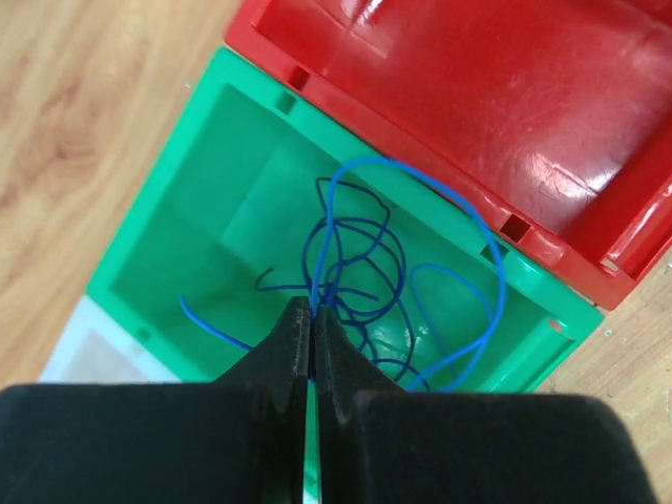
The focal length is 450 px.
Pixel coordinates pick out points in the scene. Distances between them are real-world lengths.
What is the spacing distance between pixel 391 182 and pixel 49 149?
9.63 inches

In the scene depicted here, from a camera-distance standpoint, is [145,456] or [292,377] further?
[292,377]

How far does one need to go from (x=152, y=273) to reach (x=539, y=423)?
19.9 centimetres

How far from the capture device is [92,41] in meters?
0.268

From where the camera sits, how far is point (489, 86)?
21.4cm

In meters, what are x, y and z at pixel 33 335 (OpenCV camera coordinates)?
(-0.213, 0.059, 0.305)

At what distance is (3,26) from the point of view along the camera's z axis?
28.3 centimetres

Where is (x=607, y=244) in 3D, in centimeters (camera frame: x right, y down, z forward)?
(10.1, -0.3, 17.3)

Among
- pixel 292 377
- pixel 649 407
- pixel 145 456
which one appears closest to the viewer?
pixel 145 456

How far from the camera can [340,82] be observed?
0.229 m

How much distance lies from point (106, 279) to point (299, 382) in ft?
0.454

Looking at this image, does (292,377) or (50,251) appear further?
(50,251)

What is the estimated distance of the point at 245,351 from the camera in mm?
207

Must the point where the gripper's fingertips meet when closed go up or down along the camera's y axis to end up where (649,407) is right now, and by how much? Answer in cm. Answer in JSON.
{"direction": "down", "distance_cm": 5.3}

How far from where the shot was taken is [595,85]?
204 millimetres

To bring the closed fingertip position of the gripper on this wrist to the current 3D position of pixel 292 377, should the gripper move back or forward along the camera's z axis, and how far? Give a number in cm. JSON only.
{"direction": "back", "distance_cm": 6.4}

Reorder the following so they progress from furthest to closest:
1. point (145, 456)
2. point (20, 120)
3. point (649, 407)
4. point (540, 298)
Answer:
point (20, 120)
point (649, 407)
point (540, 298)
point (145, 456)

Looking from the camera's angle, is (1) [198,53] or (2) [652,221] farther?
(1) [198,53]

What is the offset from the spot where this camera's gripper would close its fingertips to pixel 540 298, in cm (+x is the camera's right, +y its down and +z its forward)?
(7.6, -0.4, 0.5)

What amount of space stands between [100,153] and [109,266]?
0.121 meters

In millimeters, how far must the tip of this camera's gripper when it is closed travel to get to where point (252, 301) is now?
105

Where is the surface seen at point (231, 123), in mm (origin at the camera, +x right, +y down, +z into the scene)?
(-44, -54, 191)

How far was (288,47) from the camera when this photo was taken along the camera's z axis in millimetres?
190

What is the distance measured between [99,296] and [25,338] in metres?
0.171

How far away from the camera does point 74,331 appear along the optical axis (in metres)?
0.197

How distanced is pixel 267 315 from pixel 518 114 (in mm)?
158

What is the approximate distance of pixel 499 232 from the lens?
14.8 centimetres
